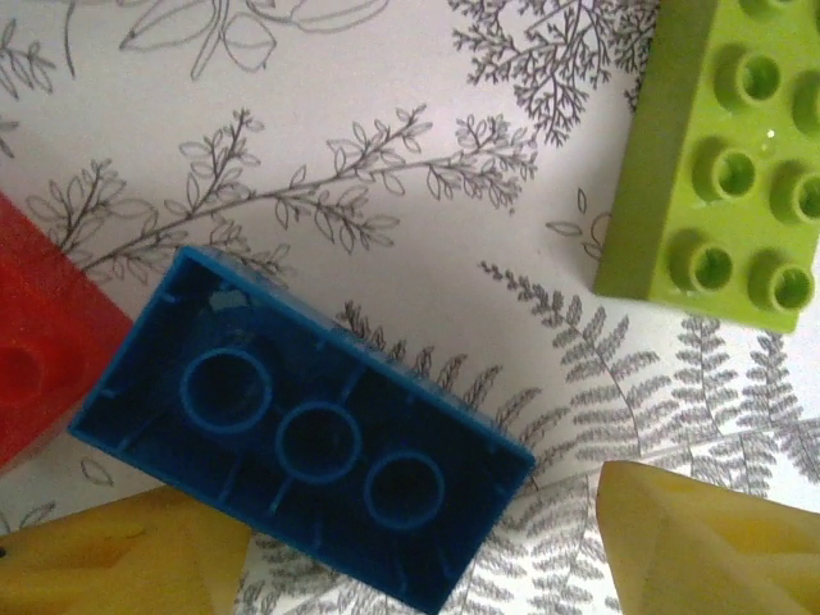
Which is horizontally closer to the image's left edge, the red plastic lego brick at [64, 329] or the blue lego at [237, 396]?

the red plastic lego brick

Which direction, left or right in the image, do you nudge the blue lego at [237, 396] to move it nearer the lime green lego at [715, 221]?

right

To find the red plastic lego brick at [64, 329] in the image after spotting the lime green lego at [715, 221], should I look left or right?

left

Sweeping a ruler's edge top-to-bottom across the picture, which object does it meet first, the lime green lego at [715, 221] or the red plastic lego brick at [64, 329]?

the lime green lego

